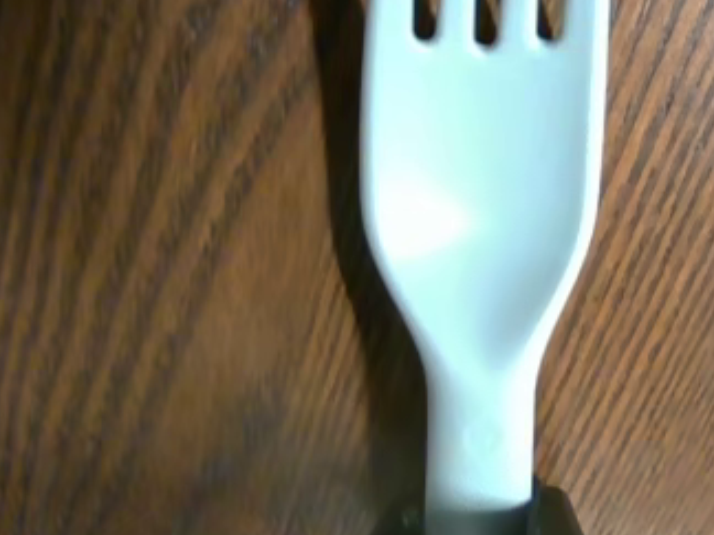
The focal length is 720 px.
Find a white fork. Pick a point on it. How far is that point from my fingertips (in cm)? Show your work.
Where the fingertips would meet: at (446, 532), depth ≈ 9.5 cm
White fork: at (481, 115), depth ≈ 7.6 cm
Forward = object depth - fingertip depth = 7.6 - 9.5 = -1.9 cm
Right of the fingertips ≈ 0.4 cm
Down from the fingertips ≈ -5.1 cm
Distance = √(forward² + right² + down²) = √((-1.9)² + 0.4² + (-5.1)²) = 5.5 cm
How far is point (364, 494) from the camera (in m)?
0.096
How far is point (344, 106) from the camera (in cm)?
7.8
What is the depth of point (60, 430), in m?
0.092
